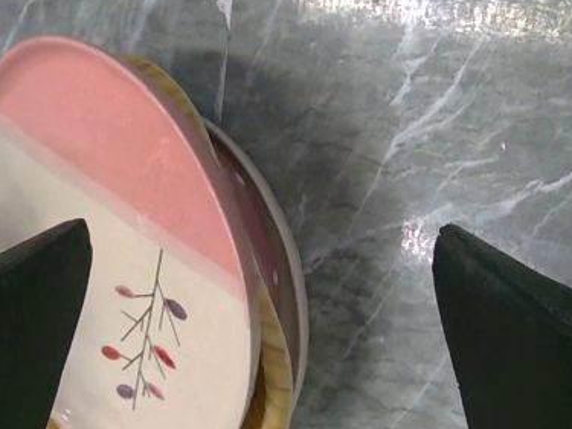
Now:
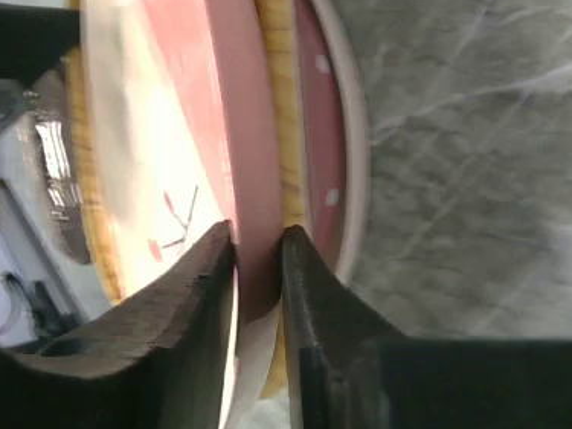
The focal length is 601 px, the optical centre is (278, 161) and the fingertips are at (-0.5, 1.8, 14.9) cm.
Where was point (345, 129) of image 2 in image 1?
[286, 260]
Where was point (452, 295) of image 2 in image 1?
[389, 380]
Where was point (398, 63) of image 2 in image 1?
[319, 209]
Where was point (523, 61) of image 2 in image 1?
[415, 204]
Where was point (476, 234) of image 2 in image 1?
[401, 330]
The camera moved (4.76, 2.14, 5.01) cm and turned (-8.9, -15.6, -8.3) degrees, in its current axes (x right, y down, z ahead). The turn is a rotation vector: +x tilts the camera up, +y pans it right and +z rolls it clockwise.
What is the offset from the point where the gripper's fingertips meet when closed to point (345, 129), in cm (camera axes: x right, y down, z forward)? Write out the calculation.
Same point in image 1: (286, 260)
Lens distortion: small
Without the rotation = (286, 260) rotated by (8.9, 15.6, 8.3) degrees = (445, 180)
Shift in x = 445 - 345 = 100 px
Pixels from centre = 445 - 278 = 167 px
Depth = (focal length × move right - pixels from centre × move ahead) / shift = (601 × 4.76 - 167 × 5.01) / 100 = (2860.76 - 836.67) / 100 = 2024.09 / 100 = 20.2 cm
Right of the camera = (x - centre x) × depth / focal length = (345 - 278) × 20.2 / 601 = 2.3 cm
Down from the camera = (y - centre y) × depth / focal length = (129 - 161) × 20.2 / 601 = -1.1 cm
Offset = (right, down, depth) - fingertips = (2.3, -1.1, 20.2) - (-0.5, 1.8, 14.9) = (2.8, -2.9, 5.3) cm
Between the fingers? no
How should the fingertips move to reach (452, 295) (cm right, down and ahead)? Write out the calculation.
Same point in image 1: (389, 380)
Lens distortion: small
Without the rotation = (389, 380) rotated by (8.9, 15.6, 8.3) degrees = (533, 319)
Shift in x = 533 - 452 = 81 px
Pixels from centre = 533 - 278 = 255 px
Depth = (focal length × move right - pixels from centre × move ahead) / shift = (601 × 4.76 - 255 × 5.01) / 81 = (2860.76 - 1277.55) / 81 = 1583.21 / 81 = 19.5 cm
Right of the camera = (x - centre x) × depth / focal length = (452 - 278) × 19.5 / 601 = 5.6 cm
Down from the camera = (y - centre y) × depth / focal length = (295 - 161) × 19.5 / 601 = 4.3 cm
Offset = (right, down, depth) - fingertips = (5.6, 4.3, 19.5) - (-0.5, 1.8, 14.9) = (6.1, 2.5, 4.6) cm
Between the fingers? no
